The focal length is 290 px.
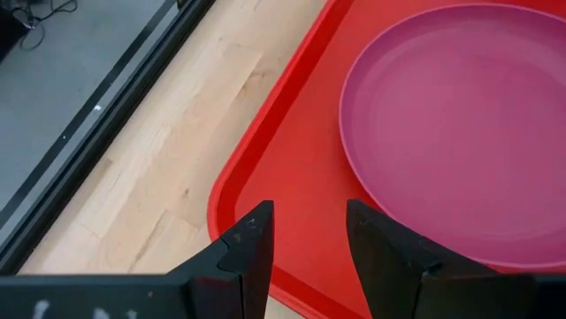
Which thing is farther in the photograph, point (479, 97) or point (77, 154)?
point (77, 154)

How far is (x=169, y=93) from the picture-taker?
354 mm

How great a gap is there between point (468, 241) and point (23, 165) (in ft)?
6.323

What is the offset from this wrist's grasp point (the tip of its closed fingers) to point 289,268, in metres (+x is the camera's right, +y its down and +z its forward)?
(-0.006, 0.077, 0.151)

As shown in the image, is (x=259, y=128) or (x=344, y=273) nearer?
(x=344, y=273)

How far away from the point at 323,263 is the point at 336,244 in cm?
2.1

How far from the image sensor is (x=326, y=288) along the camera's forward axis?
250 millimetres

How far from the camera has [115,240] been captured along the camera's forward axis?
29.8 cm

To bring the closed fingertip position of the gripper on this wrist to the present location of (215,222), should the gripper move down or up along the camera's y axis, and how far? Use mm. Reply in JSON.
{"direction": "down", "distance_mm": 37}

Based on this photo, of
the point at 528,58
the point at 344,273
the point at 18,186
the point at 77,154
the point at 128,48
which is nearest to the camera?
the point at 344,273

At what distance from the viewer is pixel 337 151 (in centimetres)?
29.1

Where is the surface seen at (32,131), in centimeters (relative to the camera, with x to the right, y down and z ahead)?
(-136.1, -16.4, 152.2)

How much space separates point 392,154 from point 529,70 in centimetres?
16.4

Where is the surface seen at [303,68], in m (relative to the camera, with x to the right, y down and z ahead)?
(0.021, -0.104, 0.320)

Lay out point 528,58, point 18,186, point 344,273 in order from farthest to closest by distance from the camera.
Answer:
point 18,186 → point 528,58 → point 344,273

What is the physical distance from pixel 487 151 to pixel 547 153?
0.048 metres

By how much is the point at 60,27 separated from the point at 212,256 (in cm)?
237.8

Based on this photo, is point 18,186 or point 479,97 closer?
point 479,97

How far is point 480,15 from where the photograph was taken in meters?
0.292

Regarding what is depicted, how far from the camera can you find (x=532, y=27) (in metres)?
0.280

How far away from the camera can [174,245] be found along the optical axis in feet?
0.939

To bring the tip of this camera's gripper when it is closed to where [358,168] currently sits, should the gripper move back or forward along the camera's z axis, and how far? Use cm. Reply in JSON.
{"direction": "forward", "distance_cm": 15.2}

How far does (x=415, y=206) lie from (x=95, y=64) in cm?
191.8

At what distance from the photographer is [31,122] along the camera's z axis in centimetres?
154.5

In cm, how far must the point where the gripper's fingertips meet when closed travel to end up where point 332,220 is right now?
16.6

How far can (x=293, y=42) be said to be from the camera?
0.350m

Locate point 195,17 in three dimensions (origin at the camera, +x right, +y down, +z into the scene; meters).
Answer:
(-0.120, -0.194, 0.382)
